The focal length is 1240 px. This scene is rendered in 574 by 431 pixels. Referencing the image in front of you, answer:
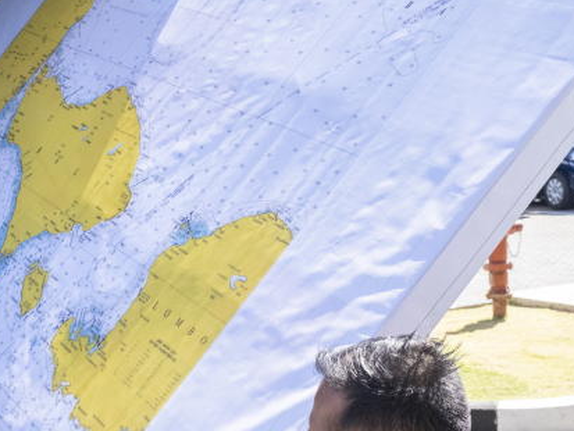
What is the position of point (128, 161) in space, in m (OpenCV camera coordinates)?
(-0.37, -0.13, 2.93)

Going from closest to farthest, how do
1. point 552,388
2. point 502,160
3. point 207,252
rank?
point 502,160, point 207,252, point 552,388

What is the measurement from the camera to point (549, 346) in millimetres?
8928

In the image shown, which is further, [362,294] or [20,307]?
[20,307]

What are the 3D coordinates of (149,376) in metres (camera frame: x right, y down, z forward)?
(-0.27, 0.32, 2.42)

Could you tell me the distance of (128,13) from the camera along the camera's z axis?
11.3 feet

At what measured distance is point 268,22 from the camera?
2.89 meters

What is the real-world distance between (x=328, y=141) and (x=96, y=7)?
146cm

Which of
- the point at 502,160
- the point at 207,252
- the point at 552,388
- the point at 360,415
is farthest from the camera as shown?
the point at 552,388

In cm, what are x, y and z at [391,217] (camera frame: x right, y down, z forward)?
(18, 0, 221)

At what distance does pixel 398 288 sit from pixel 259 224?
42cm

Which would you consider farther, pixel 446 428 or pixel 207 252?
pixel 207 252

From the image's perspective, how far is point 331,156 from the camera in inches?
95.0

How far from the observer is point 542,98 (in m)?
2.13

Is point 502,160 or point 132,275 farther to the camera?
point 132,275

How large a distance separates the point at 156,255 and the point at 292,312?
19.1 inches

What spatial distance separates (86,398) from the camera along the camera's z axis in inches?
100

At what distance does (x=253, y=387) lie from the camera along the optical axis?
2208 millimetres

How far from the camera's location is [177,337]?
2427 millimetres

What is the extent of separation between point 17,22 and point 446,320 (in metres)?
6.60

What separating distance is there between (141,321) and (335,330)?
0.55m

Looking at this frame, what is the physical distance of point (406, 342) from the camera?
1.79 metres

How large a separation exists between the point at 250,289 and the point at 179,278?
0.23 meters
